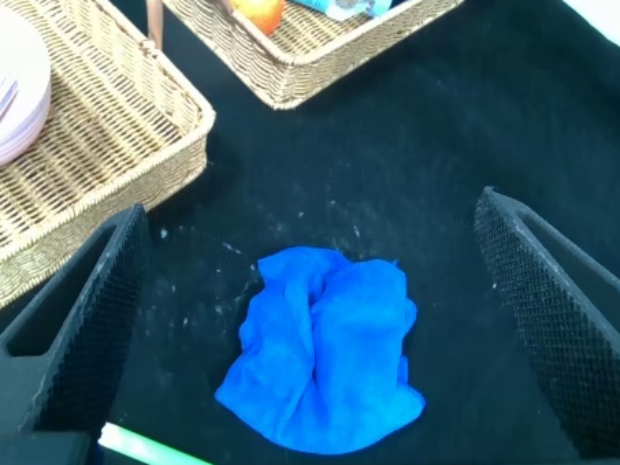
Looking at the spot at (613,256) and the blue cloth at (325,345), the camera sits closer to the blue cloth at (325,345).
The depth at the spot at (271,337) is 310 millimetres.
Straight-line distance, the spot at (318,229) to the blue cloth at (325,345): 127 millimetres.
